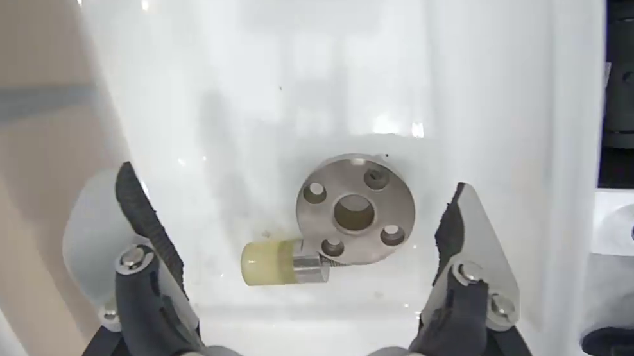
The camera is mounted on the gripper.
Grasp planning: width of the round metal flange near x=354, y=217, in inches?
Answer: 2.2
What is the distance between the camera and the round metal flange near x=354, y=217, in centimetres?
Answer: 14.9
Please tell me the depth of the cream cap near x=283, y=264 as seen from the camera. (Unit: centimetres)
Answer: 17.0
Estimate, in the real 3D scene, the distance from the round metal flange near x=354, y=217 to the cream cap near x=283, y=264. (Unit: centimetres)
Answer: 5.1
